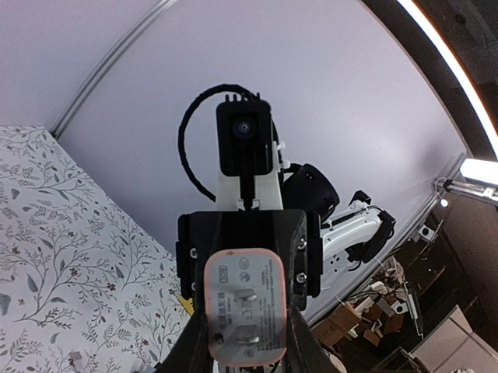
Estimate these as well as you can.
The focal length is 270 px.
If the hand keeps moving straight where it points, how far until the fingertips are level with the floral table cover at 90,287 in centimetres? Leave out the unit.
19.5
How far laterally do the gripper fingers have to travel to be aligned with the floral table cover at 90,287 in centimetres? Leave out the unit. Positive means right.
-25.9
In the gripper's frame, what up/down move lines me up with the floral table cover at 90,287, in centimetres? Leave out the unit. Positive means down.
22.4
